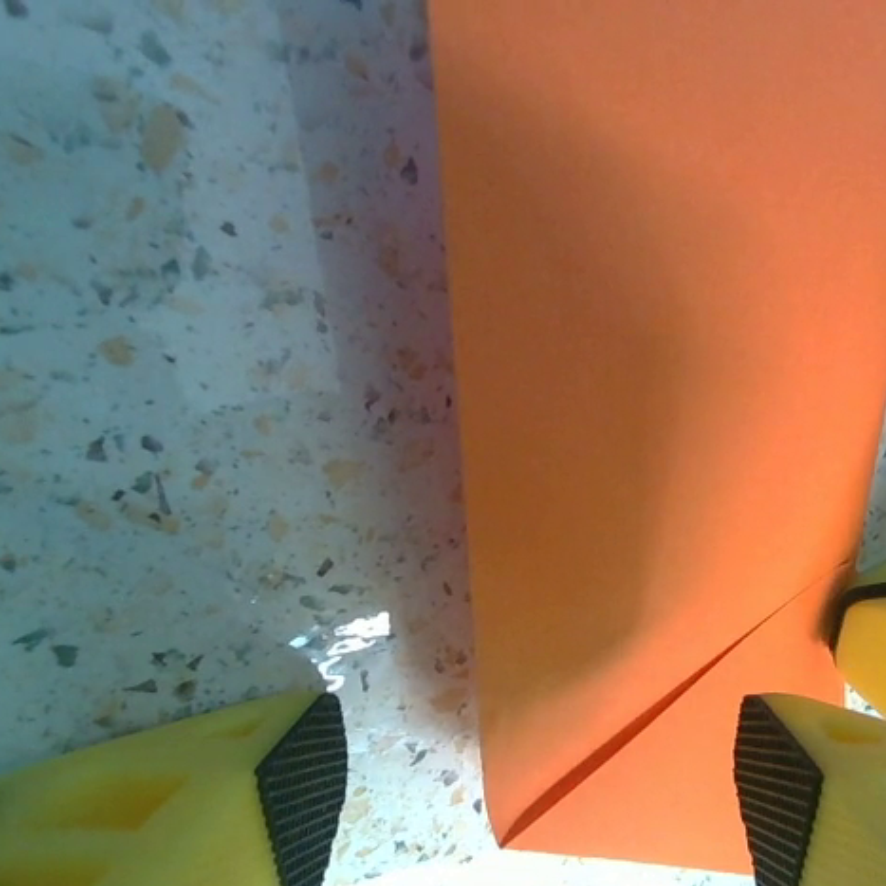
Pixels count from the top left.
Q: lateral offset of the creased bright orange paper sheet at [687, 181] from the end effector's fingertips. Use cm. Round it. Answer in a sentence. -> The left-right offset of the creased bright orange paper sheet at [687, 181] with respect to the end effector is 2 centimeters to the right.
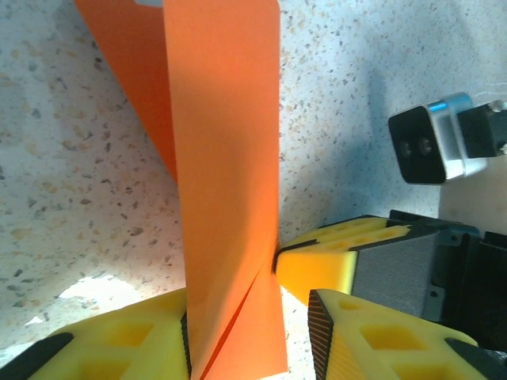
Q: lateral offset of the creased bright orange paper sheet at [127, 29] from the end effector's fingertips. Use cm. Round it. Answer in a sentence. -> The left-right offset of the creased bright orange paper sheet at [127, 29] with respect to the end effector is 4 centimeters to the left.
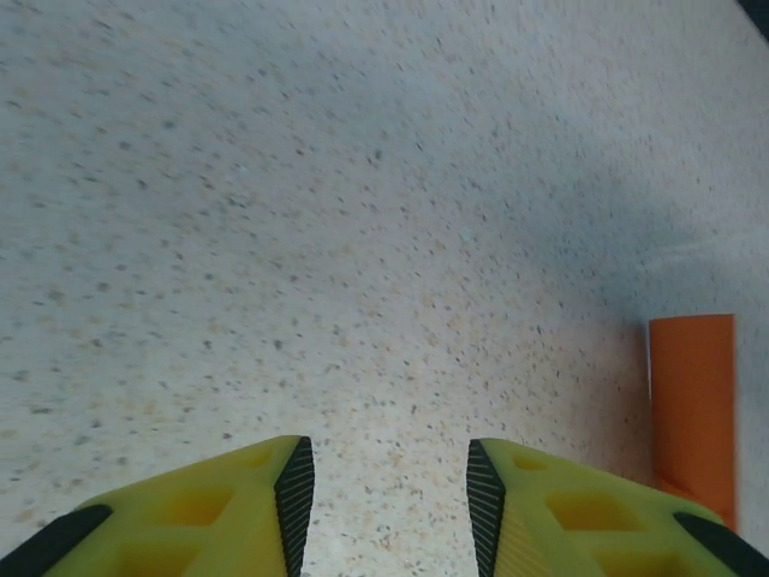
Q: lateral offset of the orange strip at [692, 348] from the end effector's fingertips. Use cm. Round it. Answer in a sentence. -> The left-right offset of the orange strip at [692, 348] with respect to the end effector is 18 centimeters to the right.
